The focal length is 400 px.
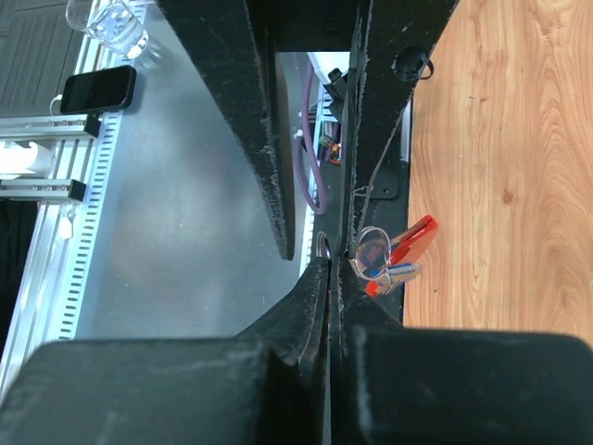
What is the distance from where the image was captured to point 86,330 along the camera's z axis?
60.3cm

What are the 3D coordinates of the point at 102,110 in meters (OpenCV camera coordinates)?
(-0.319, -0.185, 0.682)

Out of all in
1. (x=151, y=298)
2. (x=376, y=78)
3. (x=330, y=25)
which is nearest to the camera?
(x=376, y=78)

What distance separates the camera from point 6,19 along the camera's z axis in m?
2.326

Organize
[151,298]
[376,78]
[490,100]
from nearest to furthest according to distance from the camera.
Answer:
1. [376,78]
2. [490,100]
3. [151,298]

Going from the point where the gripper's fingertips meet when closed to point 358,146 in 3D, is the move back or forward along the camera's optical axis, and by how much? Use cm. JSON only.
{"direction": "back", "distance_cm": 3.7}

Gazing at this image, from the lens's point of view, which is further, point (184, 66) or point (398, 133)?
point (184, 66)

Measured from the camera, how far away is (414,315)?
45.3 centimetres

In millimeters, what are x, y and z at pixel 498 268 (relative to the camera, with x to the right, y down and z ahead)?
(230, 52, 433)

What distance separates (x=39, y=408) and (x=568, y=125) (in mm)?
548

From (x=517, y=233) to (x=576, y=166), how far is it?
0.338 ft

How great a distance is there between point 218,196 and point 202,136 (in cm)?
10.3

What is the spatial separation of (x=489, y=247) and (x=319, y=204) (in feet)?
0.704

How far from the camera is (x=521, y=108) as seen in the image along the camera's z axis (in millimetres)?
464

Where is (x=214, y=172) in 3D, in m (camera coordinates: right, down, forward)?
(-0.118, -0.072, 0.591)

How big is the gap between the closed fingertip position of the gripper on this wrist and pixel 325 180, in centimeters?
38.4

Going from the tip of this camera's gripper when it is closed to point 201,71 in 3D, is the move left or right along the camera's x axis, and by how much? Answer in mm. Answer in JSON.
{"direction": "left", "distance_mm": 29}

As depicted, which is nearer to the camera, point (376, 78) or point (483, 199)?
point (376, 78)

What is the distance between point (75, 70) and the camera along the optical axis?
74.4cm

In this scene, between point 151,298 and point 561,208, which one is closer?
point 561,208

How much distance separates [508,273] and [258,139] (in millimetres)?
412

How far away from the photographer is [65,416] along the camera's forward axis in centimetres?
3.2

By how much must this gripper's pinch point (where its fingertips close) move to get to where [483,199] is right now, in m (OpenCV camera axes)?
(0.216, -0.044, 0.307)

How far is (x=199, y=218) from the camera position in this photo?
1.905 ft

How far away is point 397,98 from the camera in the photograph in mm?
100

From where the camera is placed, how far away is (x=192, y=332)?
544 mm

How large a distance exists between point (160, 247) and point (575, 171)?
54.9cm
